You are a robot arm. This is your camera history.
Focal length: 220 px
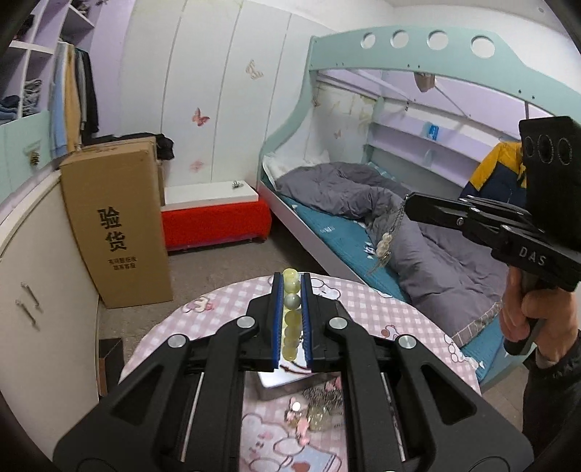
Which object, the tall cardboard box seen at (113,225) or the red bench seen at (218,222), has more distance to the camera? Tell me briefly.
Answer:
The farther one is the red bench.
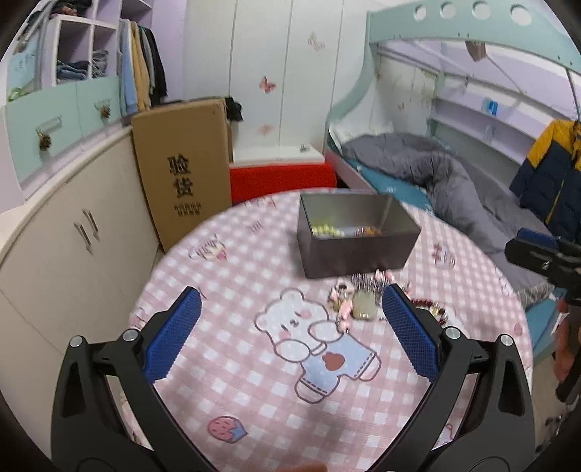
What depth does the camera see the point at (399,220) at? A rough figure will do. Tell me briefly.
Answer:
Approximately 29cm.
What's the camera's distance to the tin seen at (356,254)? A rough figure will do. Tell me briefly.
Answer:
It's about 25cm away.
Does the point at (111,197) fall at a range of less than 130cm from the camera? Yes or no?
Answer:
Yes
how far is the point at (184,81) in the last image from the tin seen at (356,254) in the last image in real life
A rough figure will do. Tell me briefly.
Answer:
About 163cm apart.
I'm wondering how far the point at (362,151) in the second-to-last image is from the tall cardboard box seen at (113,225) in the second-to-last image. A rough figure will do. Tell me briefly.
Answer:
approx 221cm
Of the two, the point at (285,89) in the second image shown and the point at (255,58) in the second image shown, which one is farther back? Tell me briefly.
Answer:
Farther: the point at (285,89) in the second image shown
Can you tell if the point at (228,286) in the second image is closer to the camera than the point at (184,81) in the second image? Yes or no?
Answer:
Yes
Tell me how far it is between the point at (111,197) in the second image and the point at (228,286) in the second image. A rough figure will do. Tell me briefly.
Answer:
Straight line: 76cm.
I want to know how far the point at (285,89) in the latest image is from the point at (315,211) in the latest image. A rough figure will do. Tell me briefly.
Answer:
They're about 149cm apart.
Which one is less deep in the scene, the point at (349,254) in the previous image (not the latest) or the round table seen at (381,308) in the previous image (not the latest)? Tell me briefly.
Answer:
The round table seen at (381,308) in the previous image (not the latest), I think.
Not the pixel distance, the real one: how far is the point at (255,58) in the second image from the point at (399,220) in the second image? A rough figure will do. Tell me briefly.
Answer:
Looks like 156cm.
